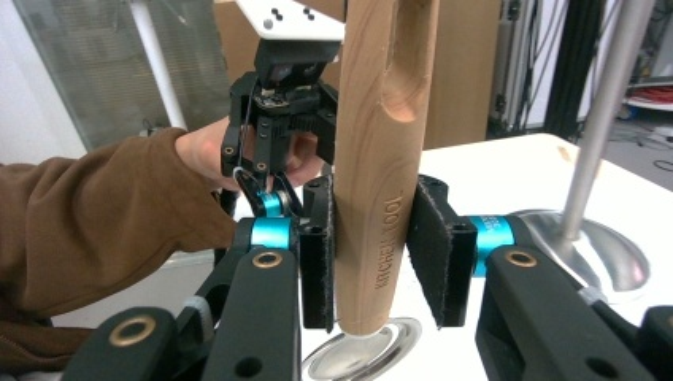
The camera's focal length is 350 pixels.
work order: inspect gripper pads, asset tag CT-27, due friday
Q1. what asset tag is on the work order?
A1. CT-27

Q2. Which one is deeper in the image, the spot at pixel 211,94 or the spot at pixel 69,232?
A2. The spot at pixel 211,94

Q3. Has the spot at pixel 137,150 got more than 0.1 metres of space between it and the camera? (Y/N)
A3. Y

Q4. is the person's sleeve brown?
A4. yes, it's brown

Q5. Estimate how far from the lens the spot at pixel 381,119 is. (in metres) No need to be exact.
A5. 0.08 metres

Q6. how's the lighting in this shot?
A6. it's bright enough to see everything clearly, with the white tabletop looking quite washed out.

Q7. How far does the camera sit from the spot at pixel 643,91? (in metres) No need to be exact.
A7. 2.15 metres

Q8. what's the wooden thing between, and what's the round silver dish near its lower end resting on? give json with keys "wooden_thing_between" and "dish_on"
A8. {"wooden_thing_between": "the black gripper jaws", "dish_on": "the white table"}

